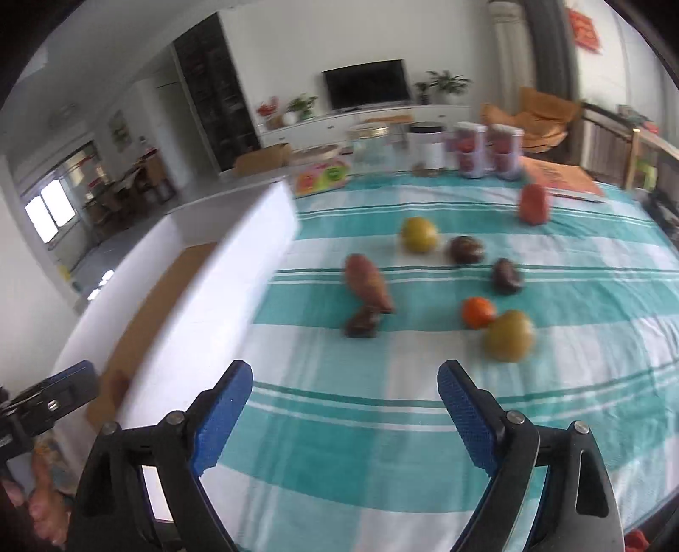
What's the 3D distance the yellow-green fruit at <510, 334> to the sweet potato at <364, 278> in cm? Number only.
15.8
Compute the depth of the yellow-green fruit at <510, 334> in camera coordinates. Use cm. Number only.
18.7
what is distance of the sweet potato at <364, 278> to the camera
Use cm. Number only.
27.8
Could you tell me whether the sweet potato at <364, 278> would fit into a gap 2 cm wide?
nope
